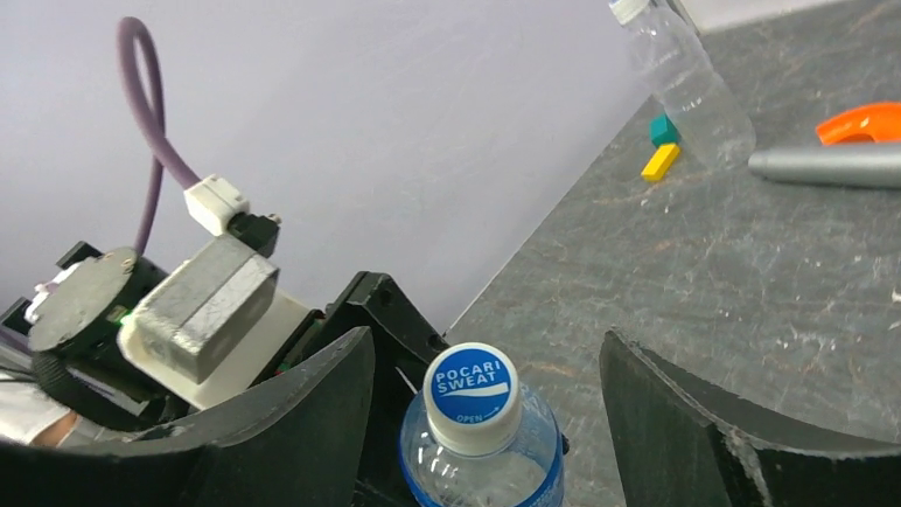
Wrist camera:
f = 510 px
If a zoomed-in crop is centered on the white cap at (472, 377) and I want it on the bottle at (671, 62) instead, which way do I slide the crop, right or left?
right
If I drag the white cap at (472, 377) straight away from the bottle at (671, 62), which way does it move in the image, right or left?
left
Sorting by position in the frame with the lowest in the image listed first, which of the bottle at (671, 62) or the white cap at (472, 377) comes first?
the white cap
